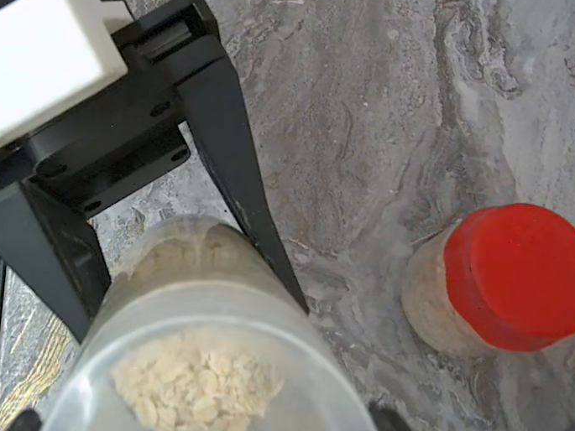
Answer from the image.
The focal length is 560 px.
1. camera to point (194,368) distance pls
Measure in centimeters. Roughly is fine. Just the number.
8
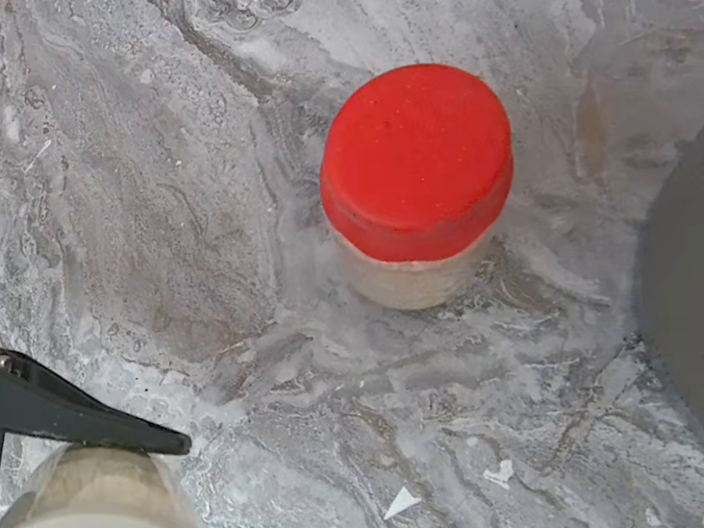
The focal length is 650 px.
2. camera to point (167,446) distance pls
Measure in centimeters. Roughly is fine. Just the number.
18
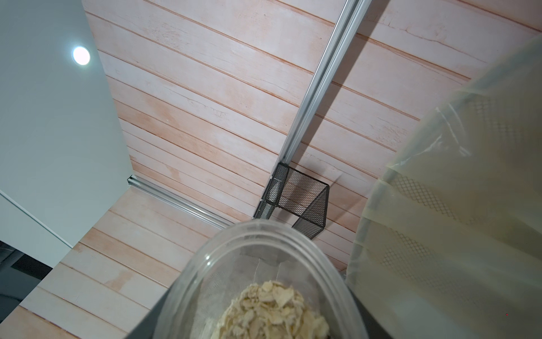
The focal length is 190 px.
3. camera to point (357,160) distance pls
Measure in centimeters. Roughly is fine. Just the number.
43
